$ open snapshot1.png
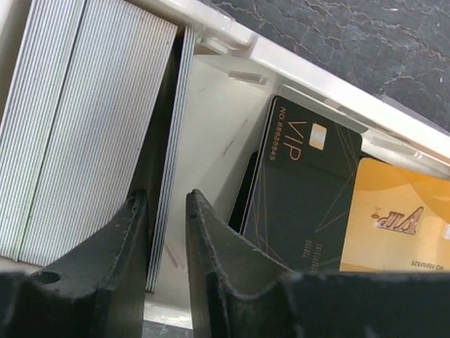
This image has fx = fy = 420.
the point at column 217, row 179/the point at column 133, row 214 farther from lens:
the point at column 217, row 179
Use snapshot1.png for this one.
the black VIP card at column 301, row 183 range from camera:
19.7 cm
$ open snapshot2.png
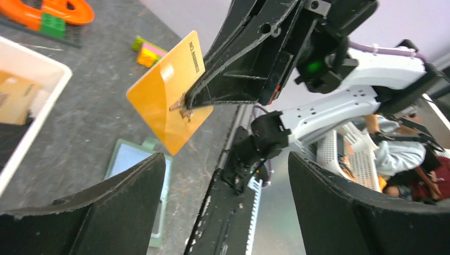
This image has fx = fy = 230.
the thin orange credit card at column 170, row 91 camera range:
14.3 cm
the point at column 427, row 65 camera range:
38.4 cm
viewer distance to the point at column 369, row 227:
6.3 cm
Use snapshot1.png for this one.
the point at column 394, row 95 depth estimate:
23.0 cm
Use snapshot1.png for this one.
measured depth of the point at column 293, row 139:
19.5 cm
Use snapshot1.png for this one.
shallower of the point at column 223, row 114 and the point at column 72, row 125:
the point at column 72, row 125
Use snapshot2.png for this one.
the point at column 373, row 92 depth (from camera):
45.3 cm
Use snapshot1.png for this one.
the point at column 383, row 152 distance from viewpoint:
22.6 cm
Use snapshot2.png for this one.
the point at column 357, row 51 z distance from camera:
33.7 cm
